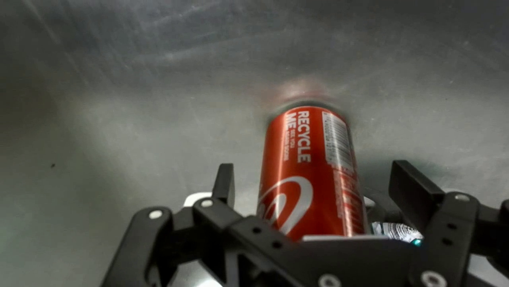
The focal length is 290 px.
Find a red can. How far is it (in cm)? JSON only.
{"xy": [310, 159], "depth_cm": 14.6}
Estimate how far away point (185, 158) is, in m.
0.221
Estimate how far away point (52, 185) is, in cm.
16.1
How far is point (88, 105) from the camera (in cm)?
17.6
